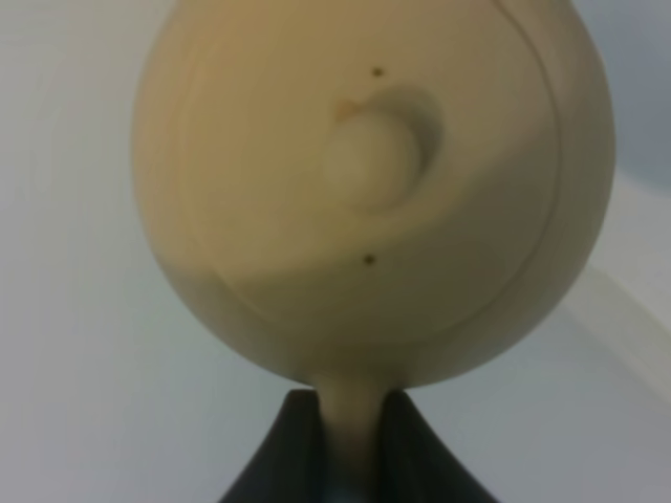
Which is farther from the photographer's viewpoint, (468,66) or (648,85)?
(648,85)

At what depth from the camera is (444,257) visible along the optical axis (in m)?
0.11

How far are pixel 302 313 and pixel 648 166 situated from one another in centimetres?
16.6

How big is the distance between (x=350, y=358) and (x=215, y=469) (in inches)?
9.01

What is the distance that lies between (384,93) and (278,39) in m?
0.02

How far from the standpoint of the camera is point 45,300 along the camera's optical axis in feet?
0.93

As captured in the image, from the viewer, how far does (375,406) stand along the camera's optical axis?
4.41 inches

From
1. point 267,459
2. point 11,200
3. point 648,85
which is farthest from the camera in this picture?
point 11,200

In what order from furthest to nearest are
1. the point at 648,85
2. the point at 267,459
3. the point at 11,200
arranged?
the point at 11,200 → the point at 648,85 → the point at 267,459

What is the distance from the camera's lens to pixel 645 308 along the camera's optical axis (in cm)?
28.2

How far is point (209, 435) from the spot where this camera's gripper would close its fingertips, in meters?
0.21

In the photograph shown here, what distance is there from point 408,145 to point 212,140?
3.3 cm

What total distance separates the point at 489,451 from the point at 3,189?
243 millimetres

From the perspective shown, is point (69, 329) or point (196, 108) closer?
point (196, 108)

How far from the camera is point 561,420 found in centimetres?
29.4

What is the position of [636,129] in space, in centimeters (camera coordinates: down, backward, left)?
(-4.2, -21.5, -9.9)

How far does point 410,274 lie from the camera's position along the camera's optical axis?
4.24 inches

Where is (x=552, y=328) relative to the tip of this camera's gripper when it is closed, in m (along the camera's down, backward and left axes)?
(0.004, -0.173, -0.094)

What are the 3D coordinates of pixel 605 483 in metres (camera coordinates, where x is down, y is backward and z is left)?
(0.105, -0.295, -0.121)

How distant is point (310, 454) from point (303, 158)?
46 mm

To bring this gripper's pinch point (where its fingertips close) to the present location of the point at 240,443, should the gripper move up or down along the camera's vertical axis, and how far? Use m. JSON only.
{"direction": "down", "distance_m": 0.062}

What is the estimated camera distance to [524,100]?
106mm

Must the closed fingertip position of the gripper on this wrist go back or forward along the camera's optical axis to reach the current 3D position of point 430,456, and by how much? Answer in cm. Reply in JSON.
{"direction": "back", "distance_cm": 3.0}

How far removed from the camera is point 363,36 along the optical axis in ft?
0.33

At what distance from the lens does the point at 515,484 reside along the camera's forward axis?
295 mm

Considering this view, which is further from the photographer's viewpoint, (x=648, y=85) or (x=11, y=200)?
(x=11, y=200)

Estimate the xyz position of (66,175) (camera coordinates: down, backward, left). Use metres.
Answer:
(-0.035, -0.278, 0.119)
